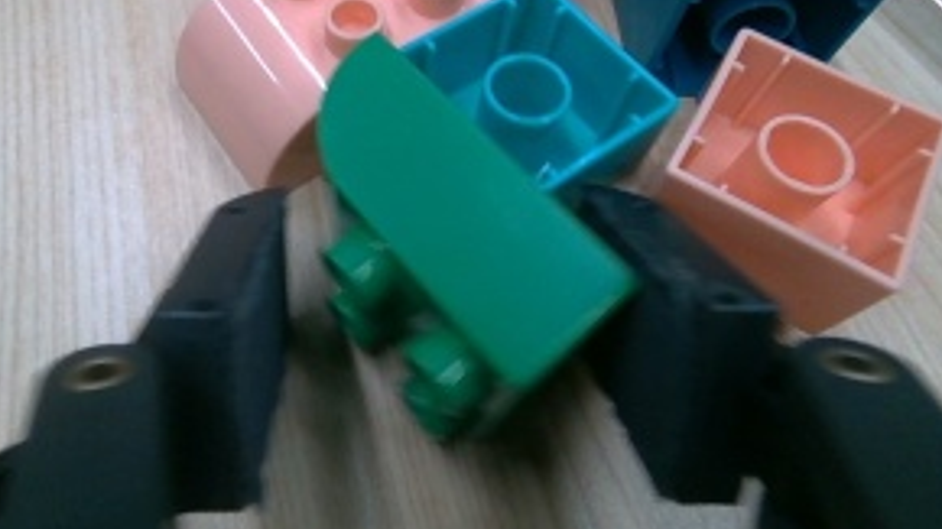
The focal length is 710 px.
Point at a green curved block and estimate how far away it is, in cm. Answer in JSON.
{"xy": [479, 280], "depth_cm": 8.1}
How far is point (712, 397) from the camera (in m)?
0.067
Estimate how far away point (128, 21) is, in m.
0.139
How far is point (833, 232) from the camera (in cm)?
10.1
